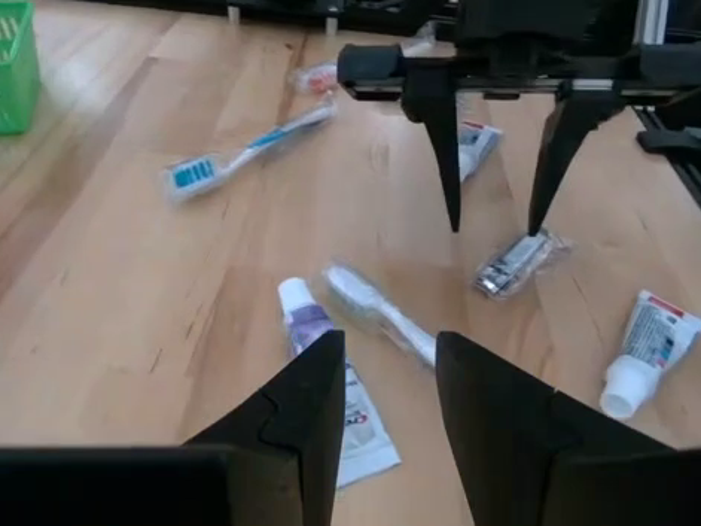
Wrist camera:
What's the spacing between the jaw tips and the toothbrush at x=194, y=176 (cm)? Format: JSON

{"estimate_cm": 24.7}

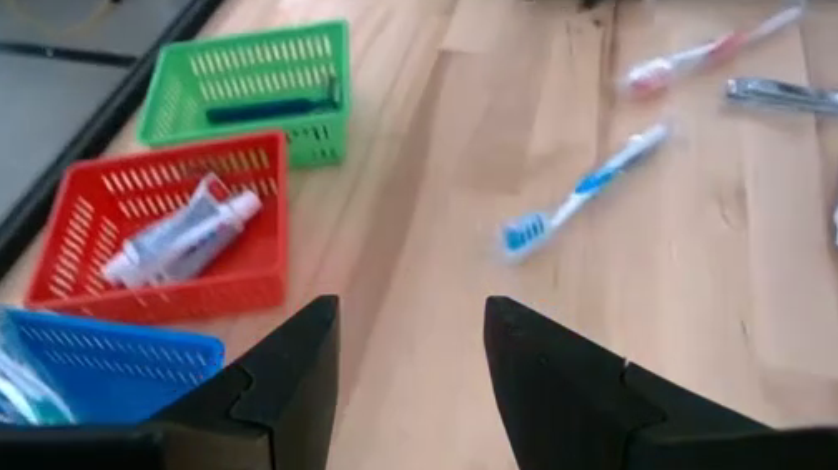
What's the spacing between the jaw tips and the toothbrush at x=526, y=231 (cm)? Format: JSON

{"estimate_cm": 23.8}

